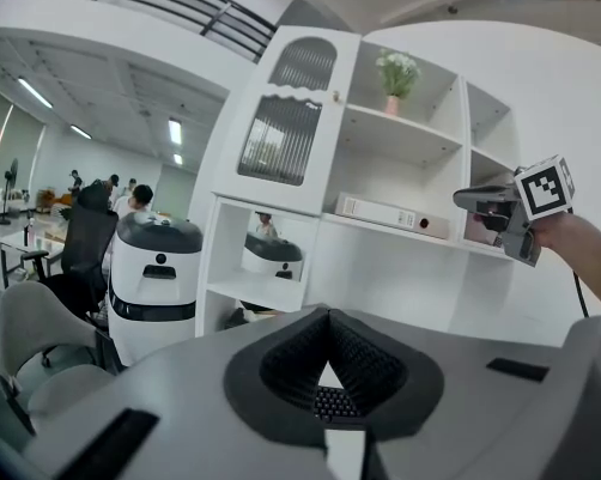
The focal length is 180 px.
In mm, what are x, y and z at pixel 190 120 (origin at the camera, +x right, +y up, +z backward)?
(-1727, 1755, -2235)

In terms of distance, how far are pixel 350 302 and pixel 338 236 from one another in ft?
1.429

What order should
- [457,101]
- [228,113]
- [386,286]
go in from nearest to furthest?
[457,101], [386,286], [228,113]

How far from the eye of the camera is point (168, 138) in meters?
3.278

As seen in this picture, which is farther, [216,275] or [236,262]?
[236,262]

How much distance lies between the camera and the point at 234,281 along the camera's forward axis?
1.837ft

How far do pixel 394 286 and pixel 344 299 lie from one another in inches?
13.49

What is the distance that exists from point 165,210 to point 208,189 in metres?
4.165

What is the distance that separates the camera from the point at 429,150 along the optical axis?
47.3cm

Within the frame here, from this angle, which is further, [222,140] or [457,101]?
[222,140]

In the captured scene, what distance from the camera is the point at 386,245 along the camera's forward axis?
0.983m

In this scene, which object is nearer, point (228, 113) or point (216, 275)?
point (216, 275)

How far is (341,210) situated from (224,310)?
539mm

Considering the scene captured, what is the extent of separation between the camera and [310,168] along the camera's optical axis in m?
0.418

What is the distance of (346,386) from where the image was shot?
0.088 meters

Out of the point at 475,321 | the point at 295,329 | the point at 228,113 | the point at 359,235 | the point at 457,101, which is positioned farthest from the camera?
the point at 228,113

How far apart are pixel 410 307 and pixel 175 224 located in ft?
4.472

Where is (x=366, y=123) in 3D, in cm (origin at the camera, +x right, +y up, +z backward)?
(19.4, 35.1, -45.4)

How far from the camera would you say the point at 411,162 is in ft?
1.952

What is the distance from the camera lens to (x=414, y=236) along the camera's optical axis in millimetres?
409

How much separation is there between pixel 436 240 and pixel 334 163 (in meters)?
0.454

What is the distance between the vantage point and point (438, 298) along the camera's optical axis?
2.361 ft

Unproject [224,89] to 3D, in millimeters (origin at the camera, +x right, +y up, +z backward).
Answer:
(-809, 1465, -1405)
